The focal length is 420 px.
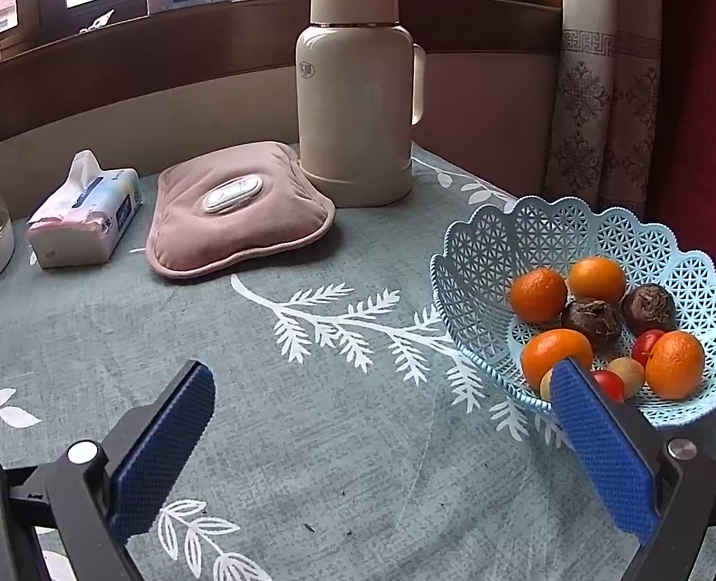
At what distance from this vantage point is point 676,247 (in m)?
0.26

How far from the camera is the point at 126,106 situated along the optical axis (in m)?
0.50

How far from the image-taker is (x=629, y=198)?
841 millimetres

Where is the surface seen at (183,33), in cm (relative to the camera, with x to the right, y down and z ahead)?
(-25.6, -35.6, 47.8)

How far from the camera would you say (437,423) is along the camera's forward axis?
0.22 meters

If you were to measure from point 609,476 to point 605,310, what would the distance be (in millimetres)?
199

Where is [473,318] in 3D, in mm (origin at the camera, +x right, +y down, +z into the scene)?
(74, 19, 265)

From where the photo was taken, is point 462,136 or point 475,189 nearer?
point 475,189

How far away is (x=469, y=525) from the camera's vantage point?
173 millimetres

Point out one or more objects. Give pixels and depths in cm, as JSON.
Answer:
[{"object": "tissue pack", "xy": [81, 219], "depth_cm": 33.0}, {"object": "cream thermos", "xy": [354, 84], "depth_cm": 36.2}, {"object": "light blue lattice basket", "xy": [693, 271], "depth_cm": 24.2}]

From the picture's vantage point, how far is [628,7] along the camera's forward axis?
0.60 meters

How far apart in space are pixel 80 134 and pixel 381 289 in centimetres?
50.6

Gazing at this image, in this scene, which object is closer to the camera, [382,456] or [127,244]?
[382,456]

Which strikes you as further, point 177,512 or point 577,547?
point 177,512

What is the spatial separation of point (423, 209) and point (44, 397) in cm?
37.3

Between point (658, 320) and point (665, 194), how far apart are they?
0.85 metres

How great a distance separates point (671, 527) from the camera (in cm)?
4.6

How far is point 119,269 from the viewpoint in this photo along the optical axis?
0.34 m
